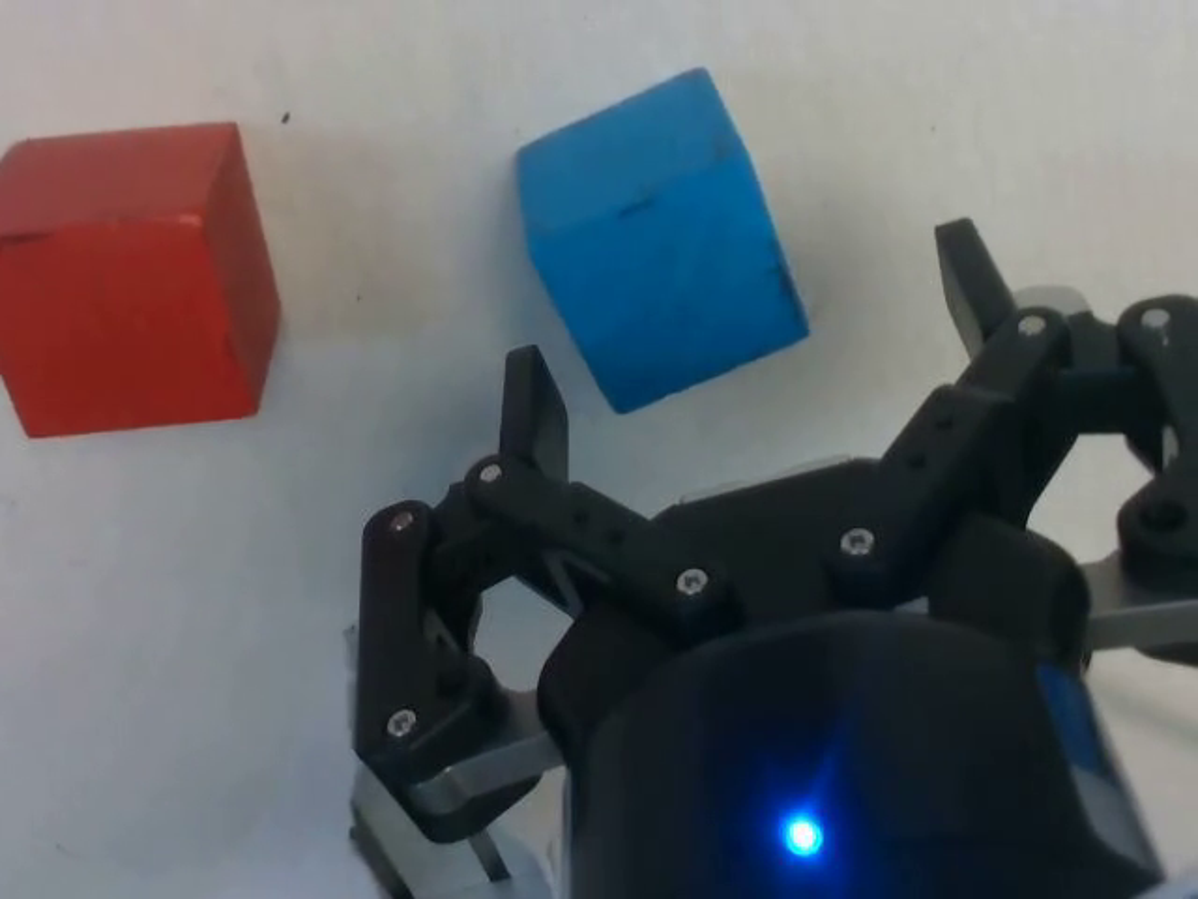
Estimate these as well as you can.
(1) With zero at the image's left edge, would a horizontal ruler reading at the red cube at <139, 298> exceed one at the blue cube at <656, 251>?
Solution: no
(2) If the red cube at <139, 298>'s image x-coordinate (increasing rightward) were mistakenly reported using the blue cube at <656, 251>'s, would the value be too large or too small?
Solution: too large
